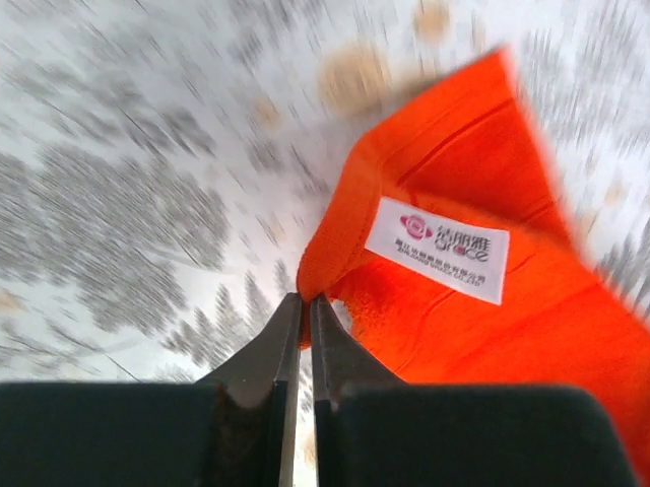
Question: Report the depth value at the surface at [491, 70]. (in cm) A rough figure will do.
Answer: I'd say 25 centimetres.

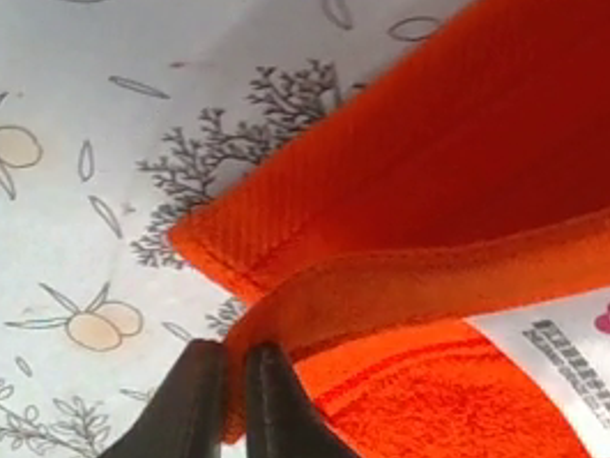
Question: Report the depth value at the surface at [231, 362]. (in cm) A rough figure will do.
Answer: I'd say 14 centimetres.

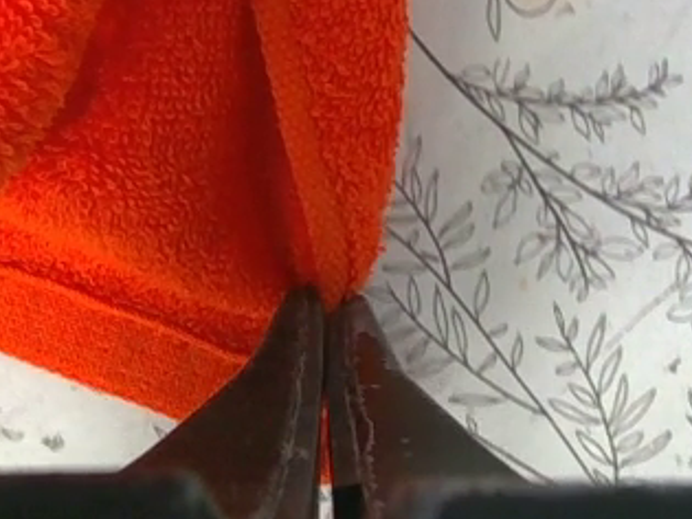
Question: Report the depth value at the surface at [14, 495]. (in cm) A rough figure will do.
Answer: I'd say 3 centimetres.

